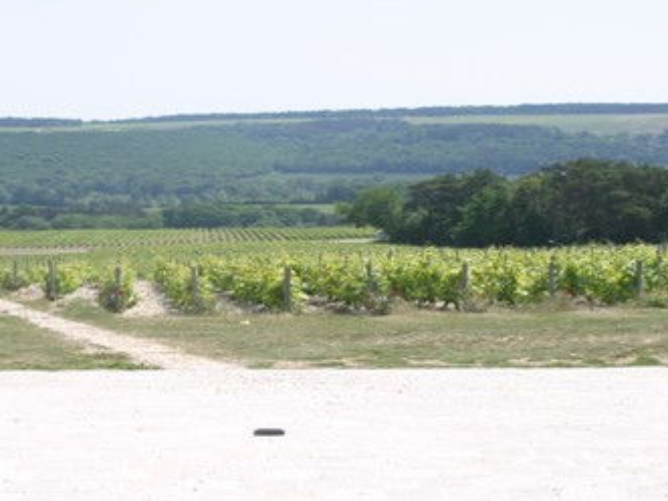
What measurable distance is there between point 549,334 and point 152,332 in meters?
5.28

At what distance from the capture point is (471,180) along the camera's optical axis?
2446 inches

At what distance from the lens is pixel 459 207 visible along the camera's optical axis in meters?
61.9

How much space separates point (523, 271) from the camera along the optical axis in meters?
24.1

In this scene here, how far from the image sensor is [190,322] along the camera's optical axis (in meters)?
21.6

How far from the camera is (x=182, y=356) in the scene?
1517 centimetres

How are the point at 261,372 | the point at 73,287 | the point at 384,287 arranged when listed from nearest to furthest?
the point at 261,372 < the point at 384,287 < the point at 73,287

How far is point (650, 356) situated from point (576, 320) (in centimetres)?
639

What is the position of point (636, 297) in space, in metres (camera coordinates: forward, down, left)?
(23.78, 0.74, -4.73)

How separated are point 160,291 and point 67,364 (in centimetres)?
1678

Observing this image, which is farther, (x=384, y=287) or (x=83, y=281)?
(x=83, y=281)

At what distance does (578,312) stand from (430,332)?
4900 mm

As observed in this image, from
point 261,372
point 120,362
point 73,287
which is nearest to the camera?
point 261,372

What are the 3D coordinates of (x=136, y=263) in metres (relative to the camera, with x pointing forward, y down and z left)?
(46.95, 0.42, 6.30)

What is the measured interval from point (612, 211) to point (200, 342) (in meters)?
37.4

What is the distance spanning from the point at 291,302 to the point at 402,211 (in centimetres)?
4747

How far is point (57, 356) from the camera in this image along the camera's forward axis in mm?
14671

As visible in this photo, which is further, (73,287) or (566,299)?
(73,287)

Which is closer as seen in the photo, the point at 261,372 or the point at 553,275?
the point at 261,372

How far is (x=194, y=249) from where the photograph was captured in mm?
74827

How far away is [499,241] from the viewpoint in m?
55.6

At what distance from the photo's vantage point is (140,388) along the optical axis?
9.74 meters

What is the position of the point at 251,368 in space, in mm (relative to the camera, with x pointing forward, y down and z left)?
(12049, 958, 674)
